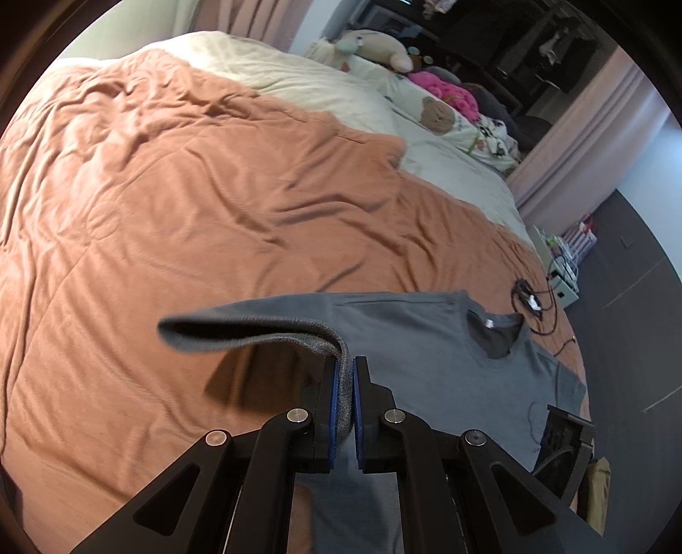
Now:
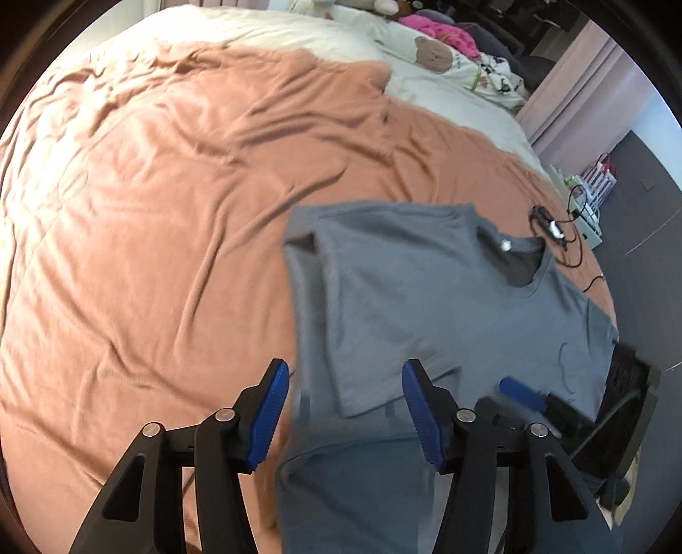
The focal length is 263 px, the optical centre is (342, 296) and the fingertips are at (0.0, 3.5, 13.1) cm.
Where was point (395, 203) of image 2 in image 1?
[405, 293]
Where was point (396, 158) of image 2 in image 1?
[408, 249]
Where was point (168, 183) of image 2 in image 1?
[210, 251]
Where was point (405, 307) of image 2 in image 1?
[406, 381]
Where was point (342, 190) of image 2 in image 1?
[364, 277]
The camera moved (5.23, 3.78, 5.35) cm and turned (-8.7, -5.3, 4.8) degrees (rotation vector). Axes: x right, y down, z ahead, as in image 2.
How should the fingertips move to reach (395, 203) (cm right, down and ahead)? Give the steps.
In image 1: (405, 293)
Lens distortion: too large to triangulate
Depth ≈ 25.6 cm
Right of the camera ≈ 5.5 cm
Down from the camera ≈ -9.7 cm
From the fingertips = (right, down, depth) - fingertips = (5.5, -9.7, 25.6) - (0.0, 3.5, 13.1) = (5.5, -13.2, 12.5) cm
Would the fingertips close on that exact spot? no
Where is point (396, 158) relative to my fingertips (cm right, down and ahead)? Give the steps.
In image 1: (408, 249)
Lens distortion: too large to triangulate
Depth ≈ 28.4 cm
Right of the camera ≈ 6.6 cm
Down from the camera ≈ -16.8 cm
From the fingertips = (right, down, depth) - fingertips = (6.6, -16.8, 28.4) - (0.0, 3.5, 13.1) = (6.6, -20.3, 15.3) cm
Would the fingertips close on that exact spot? no
